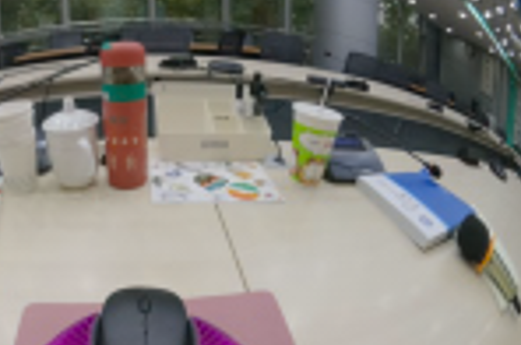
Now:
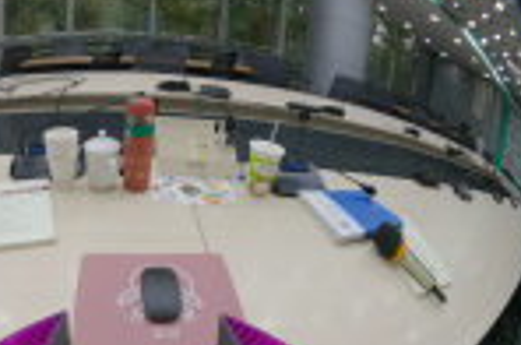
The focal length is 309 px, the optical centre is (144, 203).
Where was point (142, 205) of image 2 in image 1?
[136, 210]
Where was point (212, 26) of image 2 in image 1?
[215, 13]
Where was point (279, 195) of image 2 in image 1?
[334, 182]
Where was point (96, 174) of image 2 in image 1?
[64, 164]
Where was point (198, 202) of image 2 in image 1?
[223, 198]
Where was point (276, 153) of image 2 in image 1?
[332, 119]
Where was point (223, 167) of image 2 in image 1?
[253, 145]
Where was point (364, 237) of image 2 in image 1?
[446, 237]
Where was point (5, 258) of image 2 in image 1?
out of view
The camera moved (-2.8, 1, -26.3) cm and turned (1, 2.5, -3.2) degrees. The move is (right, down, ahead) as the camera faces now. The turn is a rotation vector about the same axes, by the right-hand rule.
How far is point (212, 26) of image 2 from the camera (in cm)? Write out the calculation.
In image 1: (215, 13)
Lens distortion: too large to triangulate
Estimated depth ~ 480.9 cm
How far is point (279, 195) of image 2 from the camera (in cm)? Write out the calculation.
In image 1: (334, 182)
Lens distortion: too large to triangulate
Estimated depth ~ 78.1 cm
